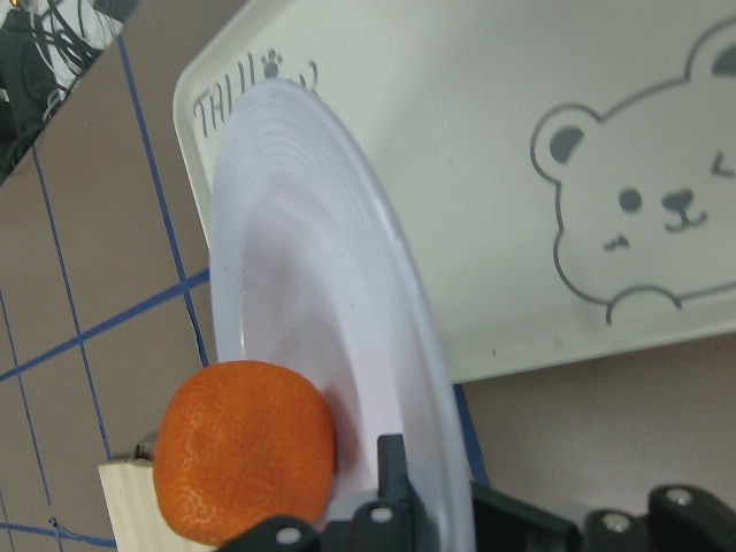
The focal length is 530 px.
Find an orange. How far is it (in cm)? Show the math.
Position in the image: (244, 457)
Endpoints: (153, 469), (332, 429)
Size in the image = √((332 − 153)² + (469 − 429)²) = 183 px
Physical size ≈ 8.9 cm
Depth = focal length × physical size ÷ size in the image = 530 × 8.9 ÷ 183 = 25.8 cm
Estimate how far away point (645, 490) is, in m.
0.244
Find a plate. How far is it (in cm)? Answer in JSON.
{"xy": [317, 293], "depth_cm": 26.3}
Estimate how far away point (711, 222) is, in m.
0.214
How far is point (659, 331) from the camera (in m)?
0.231
